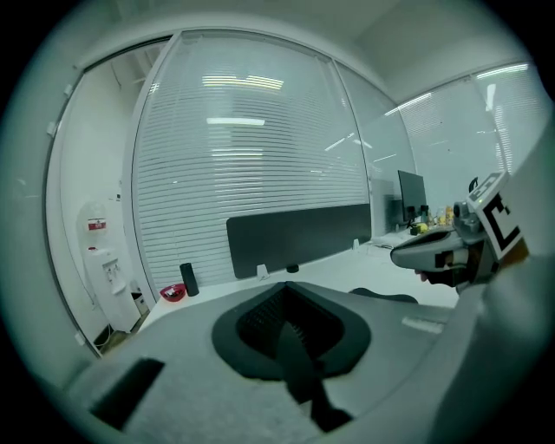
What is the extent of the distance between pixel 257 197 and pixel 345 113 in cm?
82.7

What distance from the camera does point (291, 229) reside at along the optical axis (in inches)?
20.81

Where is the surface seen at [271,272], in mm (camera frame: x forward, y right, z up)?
(512, -37, -219)

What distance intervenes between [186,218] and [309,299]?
0.505 meters

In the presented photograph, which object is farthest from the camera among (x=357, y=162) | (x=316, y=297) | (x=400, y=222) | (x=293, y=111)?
(x=400, y=222)

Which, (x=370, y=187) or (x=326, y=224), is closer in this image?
(x=326, y=224)

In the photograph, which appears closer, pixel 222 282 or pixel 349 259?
pixel 222 282

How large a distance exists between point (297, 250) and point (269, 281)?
17.1 cm

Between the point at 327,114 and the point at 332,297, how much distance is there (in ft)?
2.929

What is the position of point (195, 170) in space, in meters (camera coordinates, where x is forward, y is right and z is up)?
(0.424, -0.320, 0.183)

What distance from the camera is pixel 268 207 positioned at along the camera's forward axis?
528 millimetres

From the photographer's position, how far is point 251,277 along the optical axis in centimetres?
48.7

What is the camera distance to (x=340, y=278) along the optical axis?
41.6cm

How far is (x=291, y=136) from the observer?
552mm

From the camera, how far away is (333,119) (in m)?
0.640

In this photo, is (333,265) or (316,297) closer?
(316,297)

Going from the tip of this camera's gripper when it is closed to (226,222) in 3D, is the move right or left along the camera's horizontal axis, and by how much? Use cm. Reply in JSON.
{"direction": "left", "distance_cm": 19.8}

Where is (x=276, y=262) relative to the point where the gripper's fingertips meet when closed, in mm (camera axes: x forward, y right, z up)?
(403, -27, -121)

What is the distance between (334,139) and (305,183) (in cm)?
34.6

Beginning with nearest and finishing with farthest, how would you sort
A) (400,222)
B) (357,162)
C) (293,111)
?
(293,111)
(357,162)
(400,222)

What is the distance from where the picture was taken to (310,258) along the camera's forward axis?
56.9 cm

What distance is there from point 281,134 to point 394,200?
97.6 cm

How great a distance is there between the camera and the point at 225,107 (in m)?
0.441

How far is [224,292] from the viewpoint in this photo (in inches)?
15.85

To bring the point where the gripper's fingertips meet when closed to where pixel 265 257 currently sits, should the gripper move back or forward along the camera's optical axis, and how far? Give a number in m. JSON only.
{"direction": "forward", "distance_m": 0.387}

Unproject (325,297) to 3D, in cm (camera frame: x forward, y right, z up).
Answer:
(7.6, 2.9, -5.2)

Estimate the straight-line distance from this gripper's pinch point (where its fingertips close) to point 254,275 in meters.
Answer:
0.425
